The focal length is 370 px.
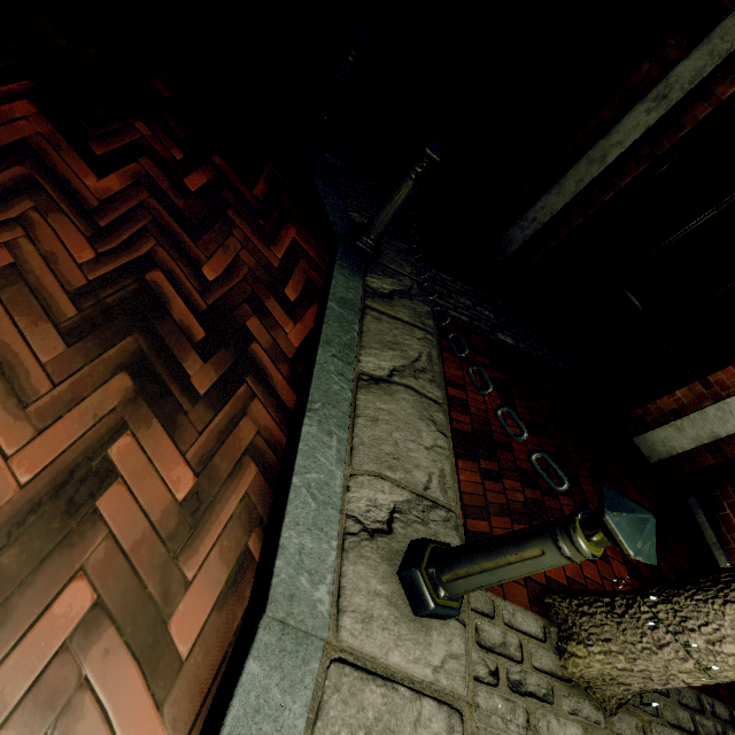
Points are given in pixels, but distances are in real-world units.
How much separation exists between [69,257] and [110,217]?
0.38 meters

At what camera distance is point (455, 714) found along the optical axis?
1326 mm

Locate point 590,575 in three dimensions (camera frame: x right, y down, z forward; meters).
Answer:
(1.38, 1.29, 2.27)

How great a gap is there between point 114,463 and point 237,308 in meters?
1.01

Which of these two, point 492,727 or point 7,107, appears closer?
point 492,727

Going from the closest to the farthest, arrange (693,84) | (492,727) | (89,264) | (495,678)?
(492,727), (495,678), (89,264), (693,84)

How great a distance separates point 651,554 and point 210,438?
1.53 m

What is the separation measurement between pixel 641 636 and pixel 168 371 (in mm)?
2327

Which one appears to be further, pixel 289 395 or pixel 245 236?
pixel 245 236

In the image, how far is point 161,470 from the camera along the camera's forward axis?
137 cm

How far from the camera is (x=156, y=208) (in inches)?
83.3

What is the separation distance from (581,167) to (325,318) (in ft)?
13.5

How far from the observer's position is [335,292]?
2359 mm

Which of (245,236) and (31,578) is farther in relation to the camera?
(245,236)

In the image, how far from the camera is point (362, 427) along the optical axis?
184 centimetres

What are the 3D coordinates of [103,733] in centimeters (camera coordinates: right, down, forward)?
(-68, 95, 95)

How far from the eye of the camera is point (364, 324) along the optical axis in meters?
2.36

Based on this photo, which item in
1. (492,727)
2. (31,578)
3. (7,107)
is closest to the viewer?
(31,578)

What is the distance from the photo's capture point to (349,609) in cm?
131

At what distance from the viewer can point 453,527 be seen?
1.81 m

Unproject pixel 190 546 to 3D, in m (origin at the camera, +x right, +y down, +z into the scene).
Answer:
(-0.62, 0.63, 1.29)

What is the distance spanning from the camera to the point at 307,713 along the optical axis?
107cm

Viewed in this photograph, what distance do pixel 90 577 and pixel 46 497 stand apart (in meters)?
0.28
